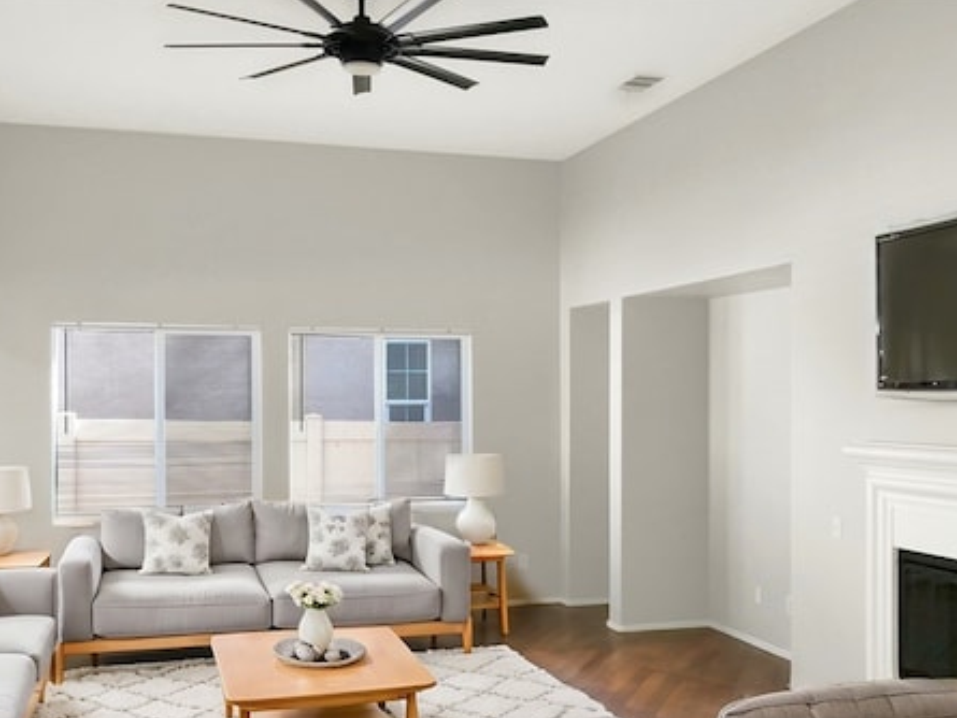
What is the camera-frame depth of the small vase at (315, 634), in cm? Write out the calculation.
Opposite edges: (318, 609), (318, 654)
Physical size across the view ~ 19.9 cm
Size in pixels = 654 - 609 = 45 px
Focal length ~ 1170 px
Depth = focal length * physical size / size in pixels = 1170 * 19.9 / 45 = 517.4 cm
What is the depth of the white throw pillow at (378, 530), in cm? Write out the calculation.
Opposite edges: (376, 504), (380, 566)
Physical size across the view ~ 38.3 cm
Size in pixels = sqrt((380 - 376)**2 + (566 - 504)**2) = 62 px
Depth = focal length * physical size / size in pixels = 1170 * 38.3 / 62 = 722.8 cm
